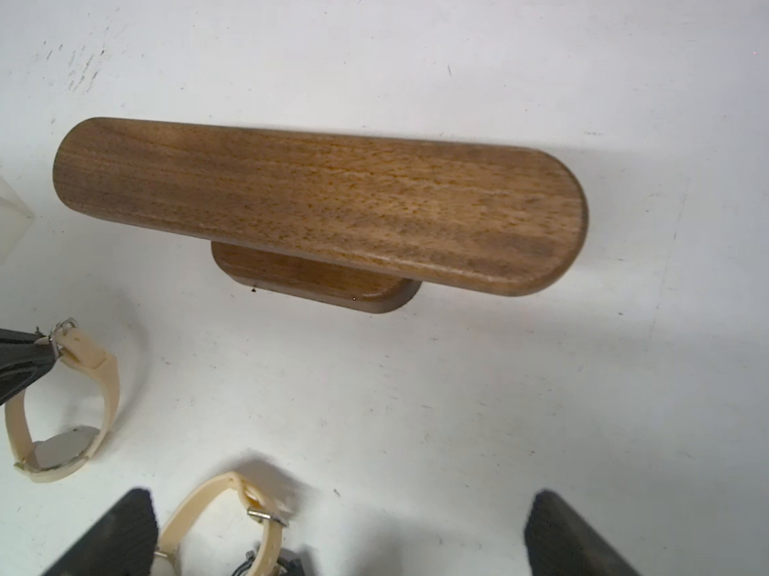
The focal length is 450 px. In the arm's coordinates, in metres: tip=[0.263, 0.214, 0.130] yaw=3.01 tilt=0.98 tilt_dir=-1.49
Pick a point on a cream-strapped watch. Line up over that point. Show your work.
Cream-strapped watch: pixel (51, 458)
Where the gripper would land: (418, 515)
Gap right in the picture ≈ -0.196 m
Gap up in the picture ≈ 0.024 m
Picture right, in the arm's axes = (cos(yaw), sin(yaw)) = (cos(3.01), sin(3.01)) = (-0.991, 0.131)
Picture up, in the arm's axes = (-sin(yaw), cos(yaw)) = (-0.131, -0.991)
Move = gap right * picture right + gap up * picture up = -0.196 * (-0.991, 0.131) + 0.024 * (-0.131, -0.991) = (0.191, -0.049) m
Target = tip + move = (0.263, 0.214) + (0.191, -0.049) = (0.454, 0.165) m
Distance to move = sqrt(0.191^2 + (-0.049)^2) = 0.197 m
Lined up before moving (within 0.02 m)? 0.197 >= 0.02, so no
